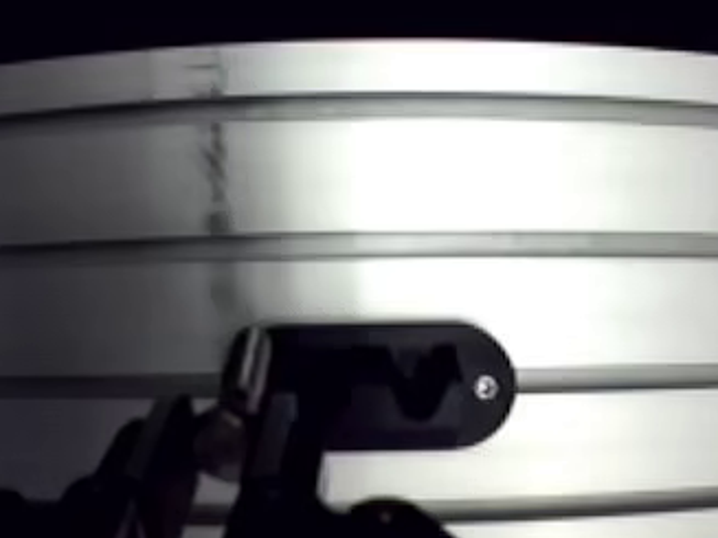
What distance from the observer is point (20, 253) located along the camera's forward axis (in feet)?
1.00

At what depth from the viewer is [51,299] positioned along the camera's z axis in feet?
0.99

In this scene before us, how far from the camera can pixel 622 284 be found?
0.30 meters

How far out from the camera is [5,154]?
297 mm

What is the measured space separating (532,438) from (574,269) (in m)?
0.07

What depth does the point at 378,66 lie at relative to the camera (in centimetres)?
29.6

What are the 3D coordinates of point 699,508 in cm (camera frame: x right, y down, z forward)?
(13.7, 9.4, 30.8)

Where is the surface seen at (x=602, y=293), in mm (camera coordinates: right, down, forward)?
(89, 8, 300)

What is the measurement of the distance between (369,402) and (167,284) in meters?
0.09

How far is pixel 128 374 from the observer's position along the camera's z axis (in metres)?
0.30

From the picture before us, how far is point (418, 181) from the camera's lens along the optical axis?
0.977 feet

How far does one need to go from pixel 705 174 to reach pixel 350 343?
148 mm

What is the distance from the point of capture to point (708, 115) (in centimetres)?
30.2

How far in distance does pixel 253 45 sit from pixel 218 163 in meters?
0.04

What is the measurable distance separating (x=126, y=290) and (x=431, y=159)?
0.12 metres

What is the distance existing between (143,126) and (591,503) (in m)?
0.22

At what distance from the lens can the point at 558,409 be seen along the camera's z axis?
11.95 inches

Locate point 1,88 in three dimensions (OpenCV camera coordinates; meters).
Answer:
(-0.136, -0.071, 0.296)
